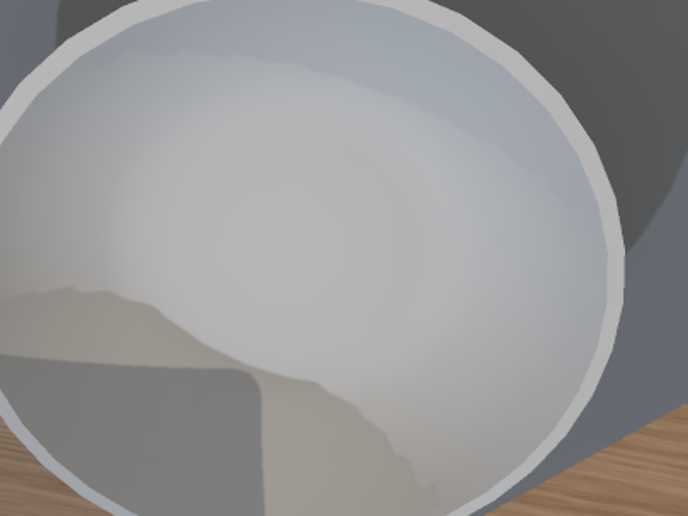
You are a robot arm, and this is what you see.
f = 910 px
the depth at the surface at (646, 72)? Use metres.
0.179 m
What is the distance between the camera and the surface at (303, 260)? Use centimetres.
19.0 cm
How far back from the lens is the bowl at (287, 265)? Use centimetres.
19.0 cm
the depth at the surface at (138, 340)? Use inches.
7.6 in
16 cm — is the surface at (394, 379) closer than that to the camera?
no
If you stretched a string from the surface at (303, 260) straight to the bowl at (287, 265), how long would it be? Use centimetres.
0.3 cm
